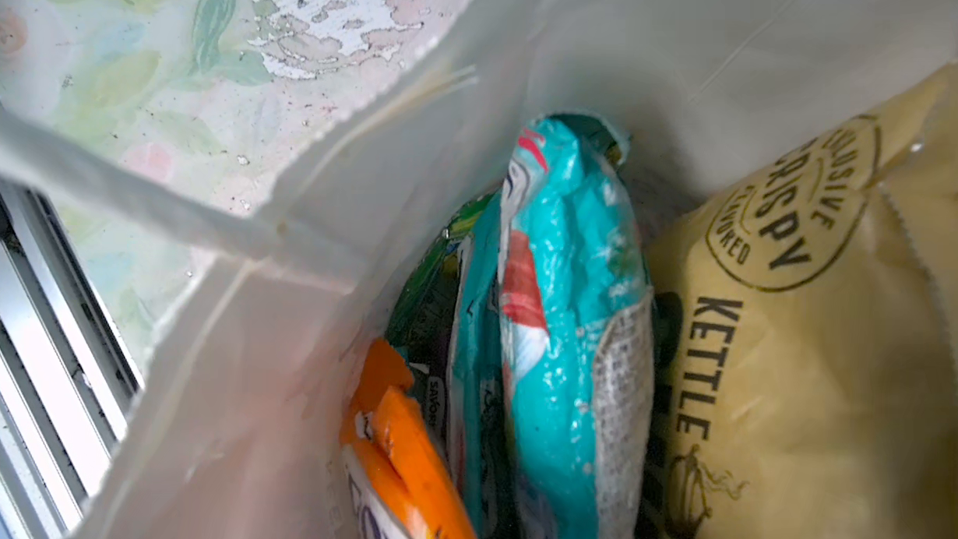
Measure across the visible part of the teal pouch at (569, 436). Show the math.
True span ≈ 2.9 cm
Endpoints: (511, 437), (647, 435)
Apparent span = √((647 − 511)² + (437 − 435)²) = 136 px
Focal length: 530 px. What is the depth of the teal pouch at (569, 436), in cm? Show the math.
Distance from the camera = focal length × true span ÷ apparent span = 530 × 2.9 ÷ 136 = 11.3 cm
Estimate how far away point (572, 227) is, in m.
0.106
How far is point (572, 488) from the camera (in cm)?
10.8
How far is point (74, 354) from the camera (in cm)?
32.8
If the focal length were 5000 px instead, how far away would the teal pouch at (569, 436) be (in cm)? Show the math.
Distance from the camera = focal length × true span ÷ apparent span = 5000 × 2.9 ÷ 136 = 106.6 cm
